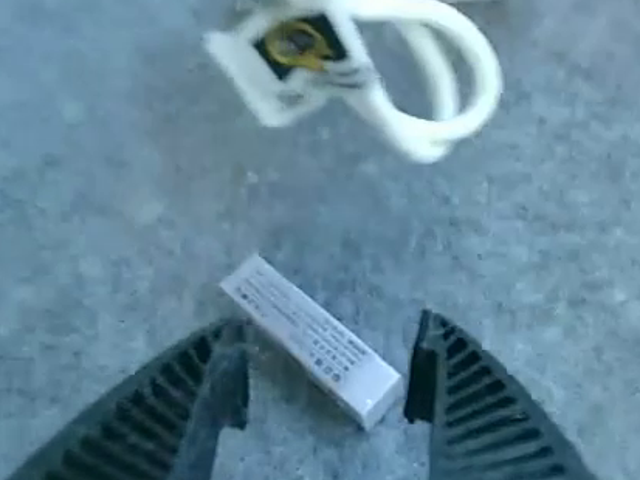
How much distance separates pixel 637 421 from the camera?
187 millimetres

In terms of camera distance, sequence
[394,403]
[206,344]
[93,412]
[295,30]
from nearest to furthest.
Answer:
[93,412], [206,344], [295,30], [394,403]

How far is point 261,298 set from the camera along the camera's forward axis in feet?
0.682

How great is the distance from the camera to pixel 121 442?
96 mm

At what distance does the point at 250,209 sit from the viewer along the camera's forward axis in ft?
0.798

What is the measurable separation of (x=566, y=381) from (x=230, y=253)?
11.1 centimetres

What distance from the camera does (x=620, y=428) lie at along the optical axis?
0.186 m

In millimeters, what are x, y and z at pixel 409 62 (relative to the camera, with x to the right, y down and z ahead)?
(35, -69, 268)

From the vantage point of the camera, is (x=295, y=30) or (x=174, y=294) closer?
(x=295, y=30)

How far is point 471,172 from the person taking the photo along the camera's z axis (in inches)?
9.29

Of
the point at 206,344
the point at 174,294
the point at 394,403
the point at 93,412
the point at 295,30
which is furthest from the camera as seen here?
the point at 174,294

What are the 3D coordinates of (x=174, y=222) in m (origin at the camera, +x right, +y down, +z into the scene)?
(-0.052, -0.006, 0.246)

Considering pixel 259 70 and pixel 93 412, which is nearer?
pixel 93 412

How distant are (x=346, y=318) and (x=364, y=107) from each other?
0.076 m

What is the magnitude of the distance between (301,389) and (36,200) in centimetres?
13.0

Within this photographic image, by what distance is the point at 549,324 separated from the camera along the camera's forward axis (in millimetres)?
204

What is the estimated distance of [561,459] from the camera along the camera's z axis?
9.3 centimetres

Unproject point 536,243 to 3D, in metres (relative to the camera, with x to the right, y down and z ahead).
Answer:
(0.067, 0.001, 0.218)

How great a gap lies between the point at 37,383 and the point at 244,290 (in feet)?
0.243

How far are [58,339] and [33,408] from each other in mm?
22

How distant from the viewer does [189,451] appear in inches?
3.86

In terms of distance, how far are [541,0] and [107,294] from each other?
19.8 cm

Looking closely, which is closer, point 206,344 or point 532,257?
point 206,344
